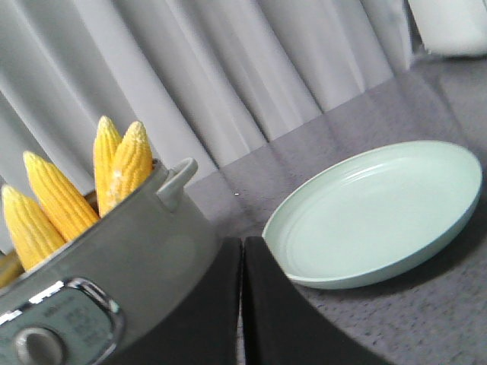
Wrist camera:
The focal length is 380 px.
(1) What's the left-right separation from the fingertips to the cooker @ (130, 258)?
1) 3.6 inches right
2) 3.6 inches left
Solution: 2) 3.6 inches left
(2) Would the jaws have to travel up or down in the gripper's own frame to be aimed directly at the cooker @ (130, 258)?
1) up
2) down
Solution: 2) down
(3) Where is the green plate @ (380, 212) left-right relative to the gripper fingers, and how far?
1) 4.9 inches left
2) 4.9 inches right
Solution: 2) 4.9 inches right
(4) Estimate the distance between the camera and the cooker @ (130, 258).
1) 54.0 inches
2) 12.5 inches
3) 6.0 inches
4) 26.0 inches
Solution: 2) 12.5 inches
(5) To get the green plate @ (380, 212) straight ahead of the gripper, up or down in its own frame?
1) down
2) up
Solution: 1) down
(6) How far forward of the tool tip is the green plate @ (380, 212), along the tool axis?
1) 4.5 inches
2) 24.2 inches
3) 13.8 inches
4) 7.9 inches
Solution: 4) 7.9 inches
